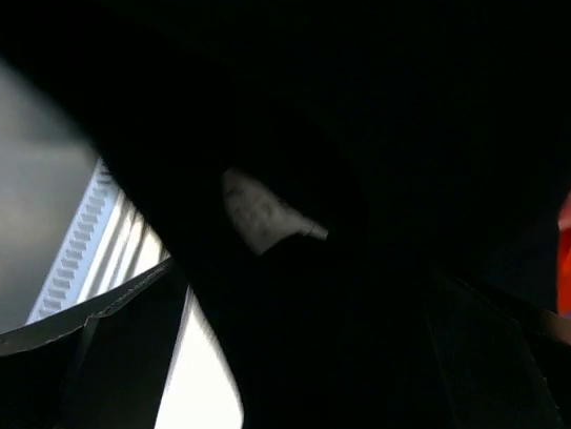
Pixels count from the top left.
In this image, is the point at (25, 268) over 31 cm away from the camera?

yes

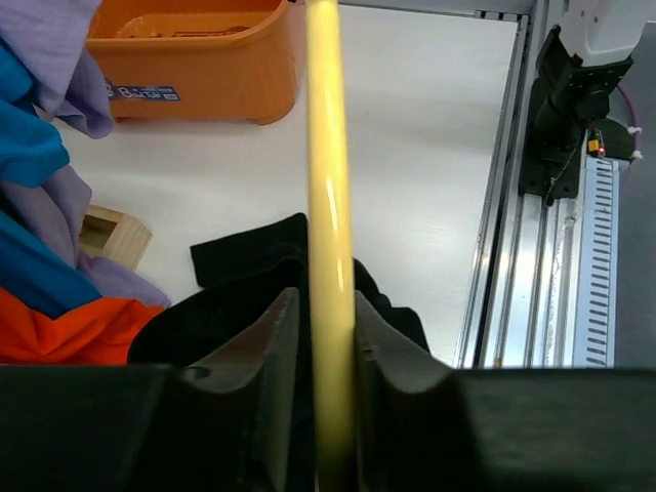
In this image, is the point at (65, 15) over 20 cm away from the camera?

yes

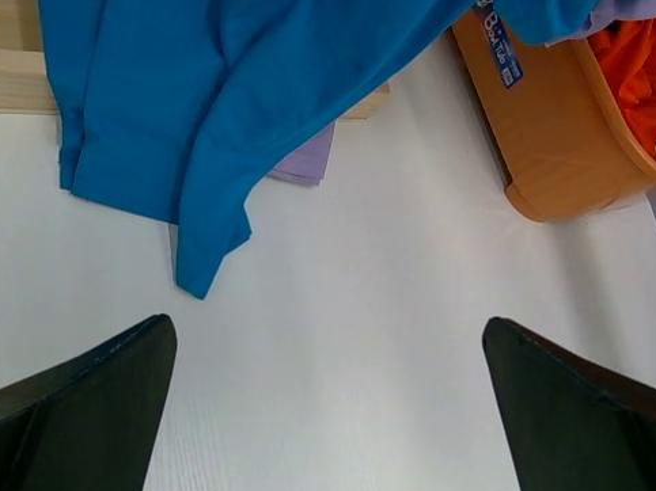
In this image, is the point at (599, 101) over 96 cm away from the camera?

no

